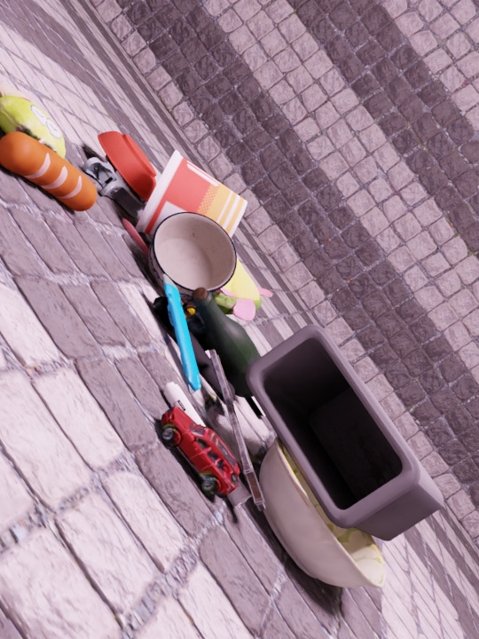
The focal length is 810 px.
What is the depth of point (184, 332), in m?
0.91
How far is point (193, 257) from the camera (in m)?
1.03
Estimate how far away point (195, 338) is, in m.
0.96
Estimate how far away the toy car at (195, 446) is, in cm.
71.2
